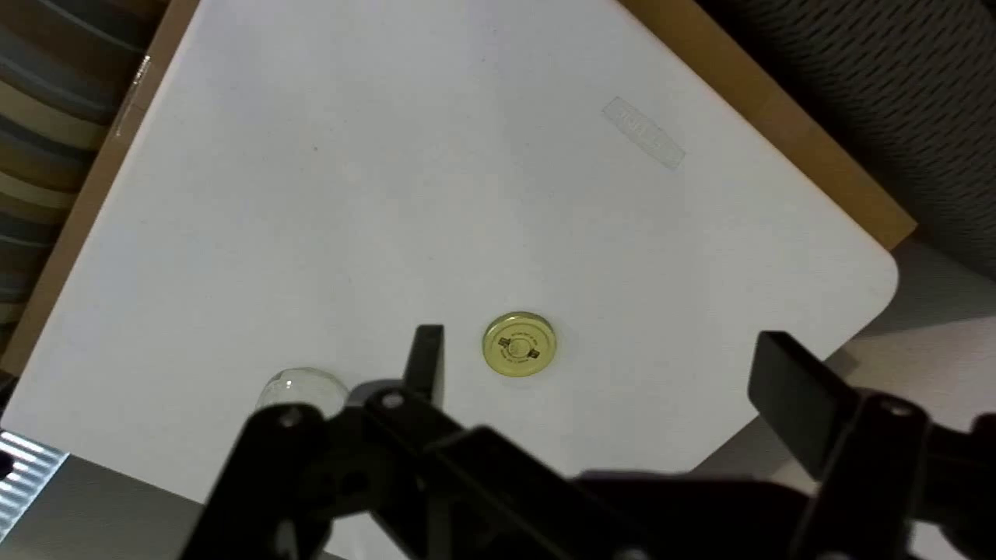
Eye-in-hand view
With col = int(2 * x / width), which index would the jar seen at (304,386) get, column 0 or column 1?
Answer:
Column 0.
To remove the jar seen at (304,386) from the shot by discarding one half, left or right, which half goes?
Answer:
Left.
